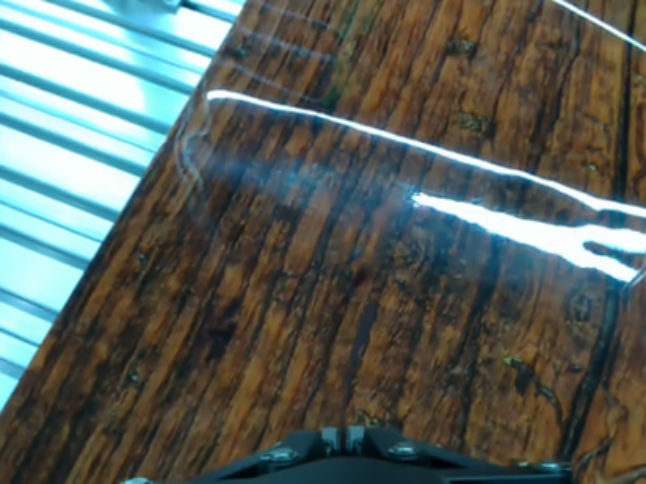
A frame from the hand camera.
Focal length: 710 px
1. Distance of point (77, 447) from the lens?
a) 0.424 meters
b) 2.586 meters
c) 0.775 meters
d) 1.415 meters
a
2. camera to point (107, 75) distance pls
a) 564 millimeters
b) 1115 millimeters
a
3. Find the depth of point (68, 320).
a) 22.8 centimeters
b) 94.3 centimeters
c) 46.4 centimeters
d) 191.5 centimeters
c
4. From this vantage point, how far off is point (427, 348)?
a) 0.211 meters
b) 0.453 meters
b
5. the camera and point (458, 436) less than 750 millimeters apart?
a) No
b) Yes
b
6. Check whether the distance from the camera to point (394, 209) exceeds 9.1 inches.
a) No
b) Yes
b
